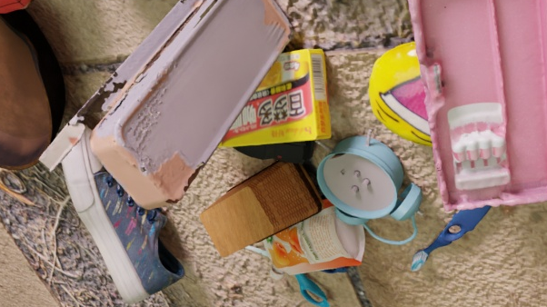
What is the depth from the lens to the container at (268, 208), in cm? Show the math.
Edges: (208, 234), (312, 179)
Real size across the line of sight ≈ 11.3 cm
Apparent size = √((312 − 208)² + (234 − 179)²) = 118 px
Focal length ≈ 830 px
Distance = focal length × real size / apparent size = 830 × 11.3 / 118 = 79.5 cm
